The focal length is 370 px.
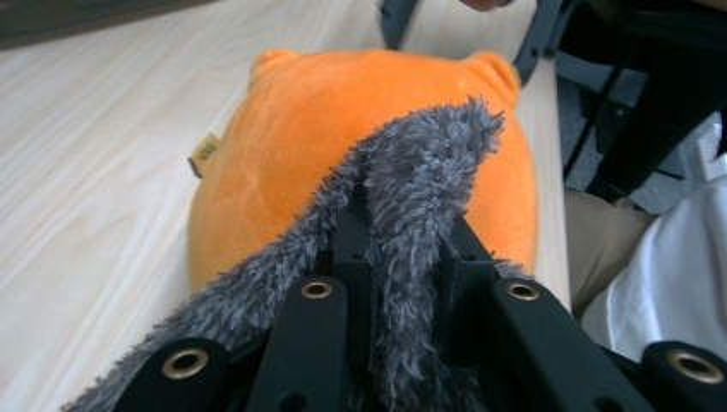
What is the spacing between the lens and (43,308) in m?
0.162

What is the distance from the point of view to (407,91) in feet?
0.433

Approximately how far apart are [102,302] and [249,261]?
0.120 m

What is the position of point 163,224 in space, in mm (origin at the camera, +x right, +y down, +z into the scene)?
(-103, 9, 191)

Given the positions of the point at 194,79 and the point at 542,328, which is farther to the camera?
the point at 194,79

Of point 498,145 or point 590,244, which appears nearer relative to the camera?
point 498,145

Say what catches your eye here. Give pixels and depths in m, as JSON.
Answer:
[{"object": "grey cloth", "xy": [412, 191], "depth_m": 0.090}, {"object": "orange toy", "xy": [343, 129], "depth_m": 0.125}]

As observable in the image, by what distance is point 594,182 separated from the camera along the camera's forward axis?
0.515 m

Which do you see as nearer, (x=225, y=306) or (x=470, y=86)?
(x=225, y=306)

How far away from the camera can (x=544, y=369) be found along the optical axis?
0.052 metres

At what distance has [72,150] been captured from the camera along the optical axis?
0.206 m

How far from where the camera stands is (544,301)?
6.8cm

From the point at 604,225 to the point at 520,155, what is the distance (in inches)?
11.12

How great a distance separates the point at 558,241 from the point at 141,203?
0.237 metres

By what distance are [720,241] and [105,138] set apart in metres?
0.407

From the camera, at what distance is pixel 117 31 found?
0.262m

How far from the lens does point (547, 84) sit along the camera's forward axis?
30.7cm

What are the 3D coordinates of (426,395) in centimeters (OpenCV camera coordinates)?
(1.3, 3.8, 7.5)
